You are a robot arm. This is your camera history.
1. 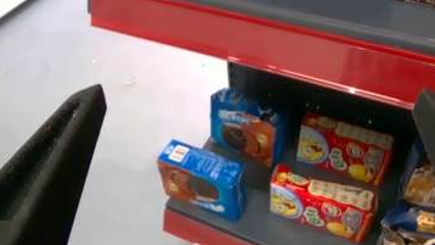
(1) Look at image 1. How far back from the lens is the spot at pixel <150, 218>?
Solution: The depth is 1.3 meters.
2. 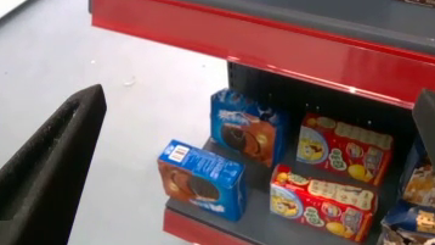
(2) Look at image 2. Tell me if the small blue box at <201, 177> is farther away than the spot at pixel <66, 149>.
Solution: Yes.
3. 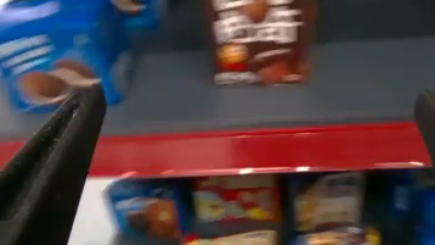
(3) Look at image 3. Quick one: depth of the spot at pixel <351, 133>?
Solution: The camera is 0.3 meters from the spot at pixel <351, 133>.
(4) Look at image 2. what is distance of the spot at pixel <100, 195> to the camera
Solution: 1.3 meters, roughly.
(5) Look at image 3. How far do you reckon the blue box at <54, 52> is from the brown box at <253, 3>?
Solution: Looks like 0.2 meters.
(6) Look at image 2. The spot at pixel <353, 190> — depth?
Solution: Around 0.6 meters.
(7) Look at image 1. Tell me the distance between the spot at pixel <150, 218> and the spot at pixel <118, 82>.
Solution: ~0.7 meters
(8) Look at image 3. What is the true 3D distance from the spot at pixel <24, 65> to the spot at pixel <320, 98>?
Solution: They're about 0.3 meters apart.
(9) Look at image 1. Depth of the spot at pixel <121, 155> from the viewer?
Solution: 1.4 meters or so.
